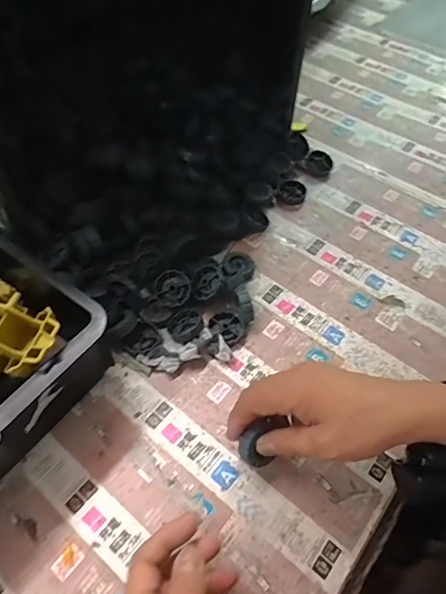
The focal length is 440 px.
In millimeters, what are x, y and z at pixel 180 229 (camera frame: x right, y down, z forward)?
(-51, -81, 528)

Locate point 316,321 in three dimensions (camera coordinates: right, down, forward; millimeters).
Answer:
(105, 28, 496)

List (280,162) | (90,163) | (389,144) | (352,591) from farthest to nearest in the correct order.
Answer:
(389,144)
(280,162)
(90,163)
(352,591)

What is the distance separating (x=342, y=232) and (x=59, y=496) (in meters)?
0.433

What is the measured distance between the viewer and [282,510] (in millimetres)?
381

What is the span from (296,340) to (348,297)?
0.086 meters

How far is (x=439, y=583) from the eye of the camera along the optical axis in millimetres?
376

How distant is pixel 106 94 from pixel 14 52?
0.340ft

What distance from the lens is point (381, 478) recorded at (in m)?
0.399

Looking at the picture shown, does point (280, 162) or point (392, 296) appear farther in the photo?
point (280, 162)

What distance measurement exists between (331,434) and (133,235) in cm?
32.6

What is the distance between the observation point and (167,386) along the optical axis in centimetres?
44.6

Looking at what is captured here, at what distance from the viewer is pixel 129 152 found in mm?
548

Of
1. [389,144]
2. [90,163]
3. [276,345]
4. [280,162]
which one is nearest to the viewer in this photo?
[276,345]

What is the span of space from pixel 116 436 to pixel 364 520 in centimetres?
23.3

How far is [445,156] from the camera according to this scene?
631mm

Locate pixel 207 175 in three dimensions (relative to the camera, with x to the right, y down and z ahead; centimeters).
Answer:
(-1.9, -15.2, 55.2)

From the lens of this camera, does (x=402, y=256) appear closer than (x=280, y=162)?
Yes

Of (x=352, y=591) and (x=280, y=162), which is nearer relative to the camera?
(x=352, y=591)

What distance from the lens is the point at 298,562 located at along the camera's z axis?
1.180 ft

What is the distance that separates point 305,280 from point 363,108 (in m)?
0.359

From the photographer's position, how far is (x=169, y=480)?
1.288 feet

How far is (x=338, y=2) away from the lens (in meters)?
0.928
